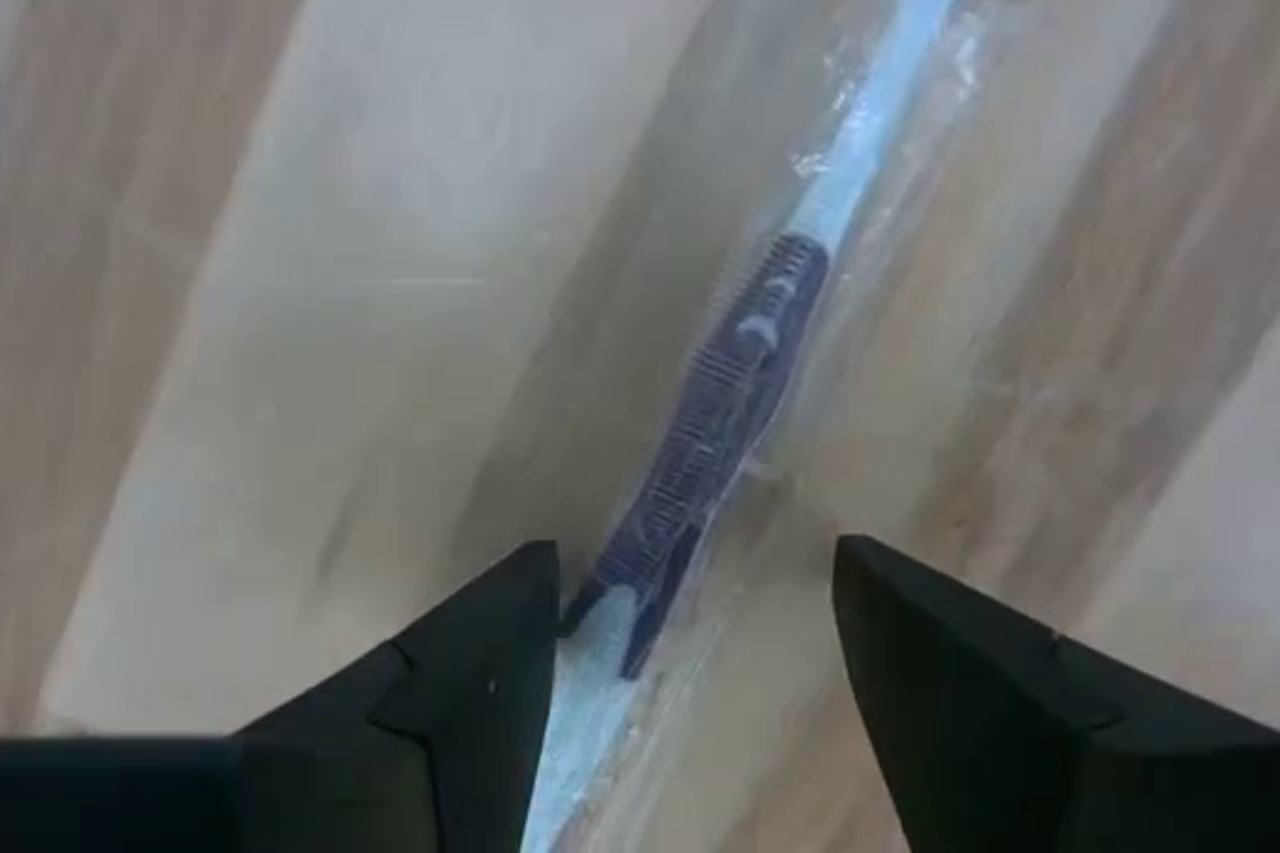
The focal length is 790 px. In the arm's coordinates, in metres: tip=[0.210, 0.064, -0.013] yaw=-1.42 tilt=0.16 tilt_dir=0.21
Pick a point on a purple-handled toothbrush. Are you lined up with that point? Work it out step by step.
Purple-handled toothbrush: at (714, 438)
Where the gripper would land: (704, 549)
Error right in the picture ≈ 0.001 m
Error up in the picture ≈ 0.017 m
Picture right, in the arm's axes = (cos(yaw), sin(yaw)) = (cos(-1.42), sin(-1.42)) = (0.150, -0.989)
Picture up, in the arm's axes = (-sin(yaw), cos(yaw)) = (0.989, 0.150)
Move = error right · picture right + error up · picture up = 0.001 · (0.150, -0.989) + 0.017 · (0.989, 0.150) = (0.017, 0.002) m
Target = tip + move = (0.210, 0.064) + (0.017, 0.002) = (0.227, 0.066) m
Length of the move = √(0.017² + 0.002²) = 0.017 m
Lined up (within 0.02 m)? 0.017 < 0.02, so yes
